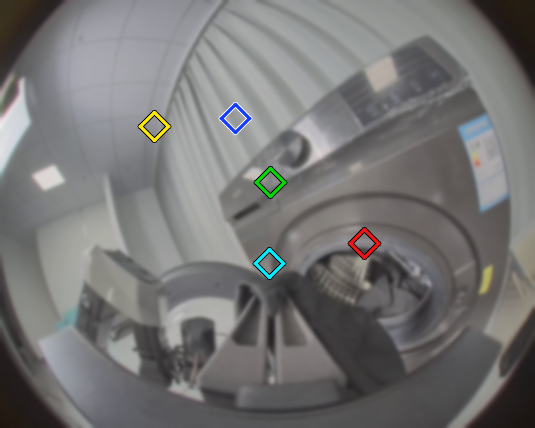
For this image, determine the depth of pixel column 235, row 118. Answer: 960 millimeters
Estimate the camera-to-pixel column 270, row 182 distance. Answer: 276 millimeters
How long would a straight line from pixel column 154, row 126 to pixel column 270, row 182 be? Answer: 3087 millimeters
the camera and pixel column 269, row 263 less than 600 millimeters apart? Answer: Yes
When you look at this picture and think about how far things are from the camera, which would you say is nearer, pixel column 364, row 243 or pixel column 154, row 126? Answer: Pixel column 364, row 243
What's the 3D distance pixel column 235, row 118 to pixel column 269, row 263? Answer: 1065 millimeters
